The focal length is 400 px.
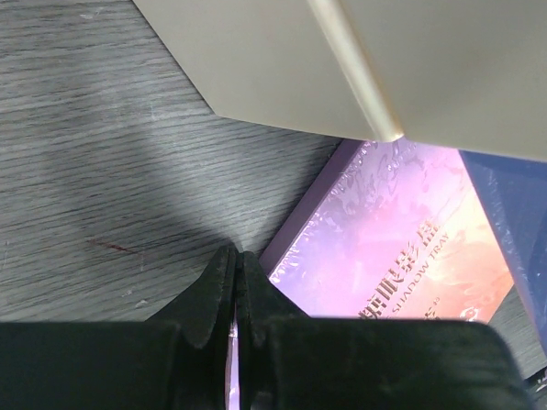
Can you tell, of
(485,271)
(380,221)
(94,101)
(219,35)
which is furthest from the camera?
(485,271)

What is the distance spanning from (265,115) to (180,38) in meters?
0.03

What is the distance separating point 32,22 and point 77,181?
0.147 feet

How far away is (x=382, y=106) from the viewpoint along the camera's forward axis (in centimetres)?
7.0

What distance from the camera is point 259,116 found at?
10.6cm

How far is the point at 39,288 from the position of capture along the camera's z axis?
0.12 meters

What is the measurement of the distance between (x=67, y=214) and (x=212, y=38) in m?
0.07

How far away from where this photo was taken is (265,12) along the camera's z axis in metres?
0.07

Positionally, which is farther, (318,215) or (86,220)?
(318,215)

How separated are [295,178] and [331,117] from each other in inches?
3.06

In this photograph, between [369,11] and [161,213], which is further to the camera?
[161,213]

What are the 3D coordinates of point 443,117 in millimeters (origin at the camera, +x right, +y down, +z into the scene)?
(26, -13, 63)

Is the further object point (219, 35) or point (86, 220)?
point (86, 220)

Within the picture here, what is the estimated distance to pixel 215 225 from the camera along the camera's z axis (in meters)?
0.14

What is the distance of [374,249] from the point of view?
0.17 m

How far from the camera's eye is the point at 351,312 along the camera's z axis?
6.79 inches

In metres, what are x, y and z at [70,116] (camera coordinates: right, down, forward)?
(-0.059, -0.026, 0.111)

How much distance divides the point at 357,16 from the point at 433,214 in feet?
0.45

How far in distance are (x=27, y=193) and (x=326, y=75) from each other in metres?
0.09

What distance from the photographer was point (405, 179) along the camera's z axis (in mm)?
170

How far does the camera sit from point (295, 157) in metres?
0.15

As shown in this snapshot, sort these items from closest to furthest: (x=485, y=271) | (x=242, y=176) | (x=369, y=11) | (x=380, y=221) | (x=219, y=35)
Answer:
(x=369, y=11)
(x=219, y=35)
(x=242, y=176)
(x=380, y=221)
(x=485, y=271)

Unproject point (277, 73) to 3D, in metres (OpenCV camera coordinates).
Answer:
(0.001, -0.027, 0.083)
